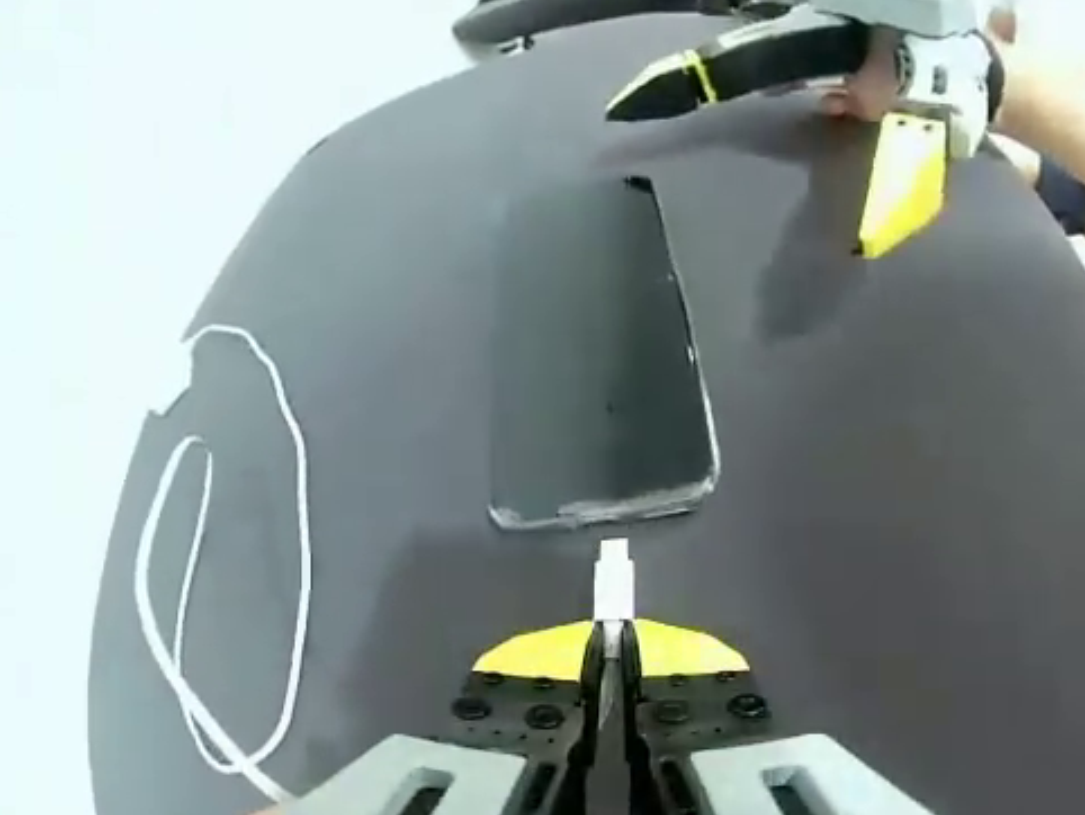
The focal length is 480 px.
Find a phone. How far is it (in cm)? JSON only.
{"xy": [604, 437], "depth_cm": 15.9}
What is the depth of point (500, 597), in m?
0.141
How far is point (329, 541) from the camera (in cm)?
16.9
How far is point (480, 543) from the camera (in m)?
0.152
